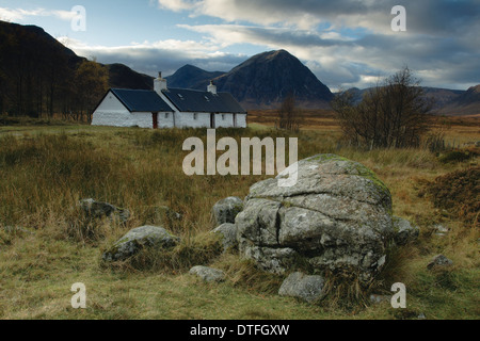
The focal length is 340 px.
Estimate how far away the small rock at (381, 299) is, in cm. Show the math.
Edge pixels: (369, 298), (390, 299)
Physical size ≈ 26.2 cm
Apparent size = √((390 - 369)² + (299 - 298)²) = 21 px
Depth = focal length × physical size / apparent size = 340 × 26.2 / 21 = 424.2 cm
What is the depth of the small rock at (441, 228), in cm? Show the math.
Edge pixels: (433, 227), (449, 229)
Physical size ≈ 35.8 cm
Apparent size = √((449 - 433)² + (229 - 227)²) = 16 px
Depth = focal length × physical size / apparent size = 340 × 35.8 / 16 = 760.7 cm
